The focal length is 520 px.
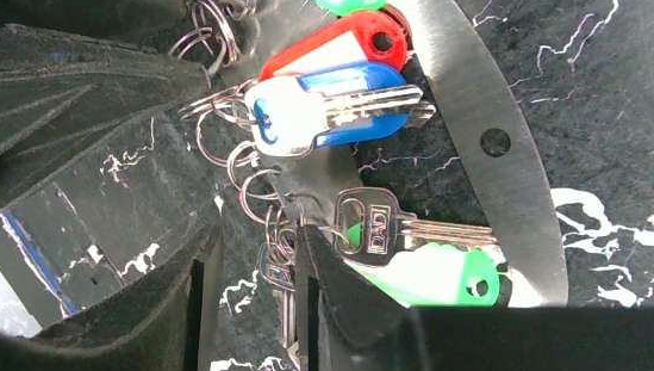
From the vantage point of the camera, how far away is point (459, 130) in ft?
0.48

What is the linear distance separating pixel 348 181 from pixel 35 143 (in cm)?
9.8

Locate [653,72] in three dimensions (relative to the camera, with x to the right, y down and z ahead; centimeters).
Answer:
(7.3, -2.6, 12.1)

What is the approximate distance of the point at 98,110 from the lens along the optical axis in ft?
0.48

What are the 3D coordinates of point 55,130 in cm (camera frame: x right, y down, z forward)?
(-8.0, -1.6, 14.5)

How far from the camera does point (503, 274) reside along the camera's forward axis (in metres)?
0.16

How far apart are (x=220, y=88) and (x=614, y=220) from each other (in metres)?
0.13

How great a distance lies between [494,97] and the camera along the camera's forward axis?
0.14 metres

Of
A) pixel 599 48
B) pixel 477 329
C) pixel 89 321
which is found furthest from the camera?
pixel 599 48

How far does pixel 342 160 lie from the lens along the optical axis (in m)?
0.17

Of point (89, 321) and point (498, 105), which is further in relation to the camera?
point (498, 105)

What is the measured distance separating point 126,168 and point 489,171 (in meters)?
0.16

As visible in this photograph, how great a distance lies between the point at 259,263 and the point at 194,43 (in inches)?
3.51

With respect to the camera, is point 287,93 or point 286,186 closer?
point 287,93

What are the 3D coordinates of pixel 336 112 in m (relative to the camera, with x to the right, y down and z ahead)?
(0.002, -0.021, 0.150)

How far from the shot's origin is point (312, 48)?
14.9 centimetres

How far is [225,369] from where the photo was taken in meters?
0.25

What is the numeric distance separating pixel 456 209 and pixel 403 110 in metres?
0.04

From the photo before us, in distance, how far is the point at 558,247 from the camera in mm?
148

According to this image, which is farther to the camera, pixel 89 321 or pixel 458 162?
pixel 458 162

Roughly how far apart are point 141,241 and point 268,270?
0.254 ft

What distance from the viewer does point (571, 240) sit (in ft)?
0.48

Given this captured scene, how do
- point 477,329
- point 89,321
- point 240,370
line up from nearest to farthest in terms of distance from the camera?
point 477,329
point 89,321
point 240,370
